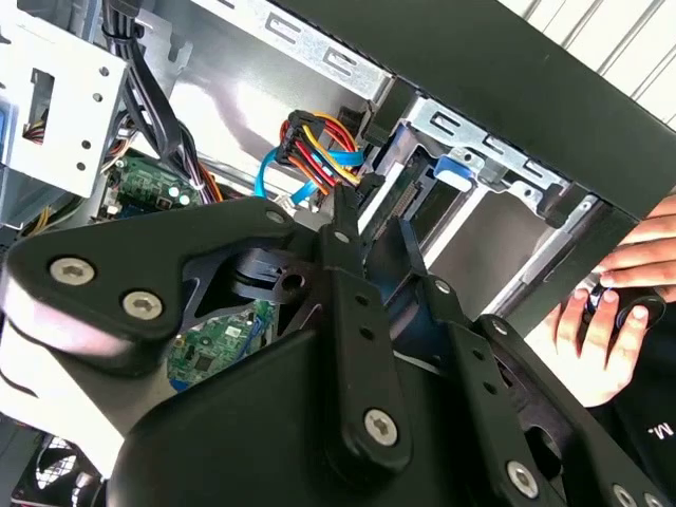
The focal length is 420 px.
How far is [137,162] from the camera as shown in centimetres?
31.6

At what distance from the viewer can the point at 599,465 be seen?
8.1cm

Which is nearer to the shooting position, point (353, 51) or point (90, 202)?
point (353, 51)

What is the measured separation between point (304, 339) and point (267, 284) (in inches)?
1.17

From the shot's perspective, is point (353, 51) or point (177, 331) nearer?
point (177, 331)

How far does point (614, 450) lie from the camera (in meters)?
0.088

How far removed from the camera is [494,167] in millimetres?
187

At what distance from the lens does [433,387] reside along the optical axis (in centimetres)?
8.7

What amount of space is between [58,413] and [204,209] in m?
0.050

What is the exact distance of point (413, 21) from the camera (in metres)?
0.139

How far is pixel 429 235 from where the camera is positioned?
0.207 m

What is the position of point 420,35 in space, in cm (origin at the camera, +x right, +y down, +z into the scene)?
(2.9, -7.3, 14.1)

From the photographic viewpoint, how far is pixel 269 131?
32.7 cm

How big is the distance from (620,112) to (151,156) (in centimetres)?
30.3

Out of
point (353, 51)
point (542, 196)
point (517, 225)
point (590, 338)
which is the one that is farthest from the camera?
point (590, 338)

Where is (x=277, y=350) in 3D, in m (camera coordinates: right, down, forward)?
(-0.011, 0.018, 0.078)

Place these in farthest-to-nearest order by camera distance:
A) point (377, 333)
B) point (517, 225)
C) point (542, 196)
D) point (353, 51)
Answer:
1. point (517, 225)
2. point (542, 196)
3. point (353, 51)
4. point (377, 333)

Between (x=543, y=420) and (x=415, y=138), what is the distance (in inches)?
5.27

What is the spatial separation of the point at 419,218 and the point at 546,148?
6.2 centimetres

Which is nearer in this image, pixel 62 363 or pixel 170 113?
pixel 62 363

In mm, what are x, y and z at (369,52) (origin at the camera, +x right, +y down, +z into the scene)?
(11, -68, 143)

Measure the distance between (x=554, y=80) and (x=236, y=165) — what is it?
0.247 metres

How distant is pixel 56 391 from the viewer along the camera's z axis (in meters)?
0.066
